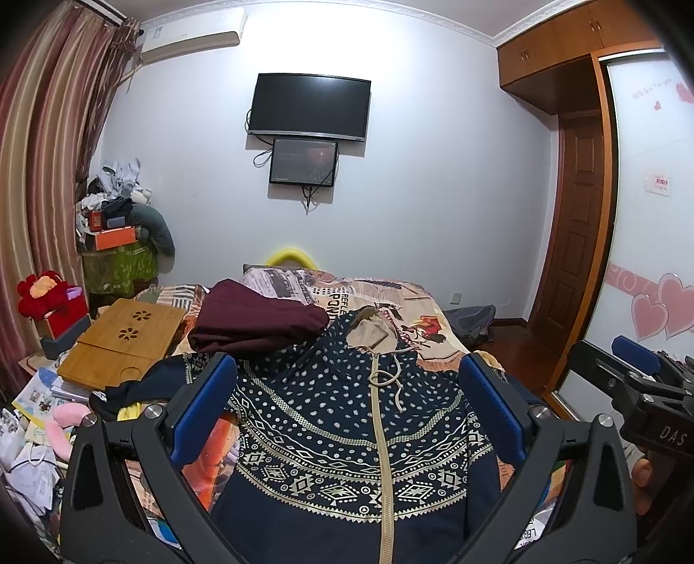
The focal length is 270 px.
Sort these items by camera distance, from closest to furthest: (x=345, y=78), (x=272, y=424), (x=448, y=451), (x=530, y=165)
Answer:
1. (x=448, y=451)
2. (x=272, y=424)
3. (x=345, y=78)
4. (x=530, y=165)

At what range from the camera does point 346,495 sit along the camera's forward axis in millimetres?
245

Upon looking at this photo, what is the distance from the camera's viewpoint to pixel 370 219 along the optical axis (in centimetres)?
168.0

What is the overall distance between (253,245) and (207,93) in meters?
1.126

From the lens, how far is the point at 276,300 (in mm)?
673

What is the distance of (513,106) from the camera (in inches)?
58.71

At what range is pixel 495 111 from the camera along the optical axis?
149.9 cm

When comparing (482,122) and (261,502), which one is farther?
(482,122)

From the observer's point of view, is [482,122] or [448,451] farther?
[482,122]

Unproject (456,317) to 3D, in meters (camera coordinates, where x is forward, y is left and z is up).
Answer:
(1.699, -0.737, -0.249)

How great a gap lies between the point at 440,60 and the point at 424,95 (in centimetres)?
37.6

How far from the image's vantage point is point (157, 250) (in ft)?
4.881

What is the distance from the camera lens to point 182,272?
5.318 ft

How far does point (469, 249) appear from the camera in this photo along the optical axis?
1834 mm

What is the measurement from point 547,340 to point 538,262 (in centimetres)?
69.8

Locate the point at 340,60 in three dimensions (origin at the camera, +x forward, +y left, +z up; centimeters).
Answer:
(129.4, 4.6, 142.8)

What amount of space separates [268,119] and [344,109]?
45.6 centimetres

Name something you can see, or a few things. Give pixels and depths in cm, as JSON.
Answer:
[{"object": "hoodie", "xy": [347, 416], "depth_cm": 42.2}, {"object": "tan hood", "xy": [369, 332], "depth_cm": 63.9}, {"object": "wooden tray", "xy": [123, 339], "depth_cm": 59.7}, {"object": "zip", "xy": [384, 455], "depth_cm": 32.9}, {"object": "maroon garment", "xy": [256, 319], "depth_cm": 50.2}]
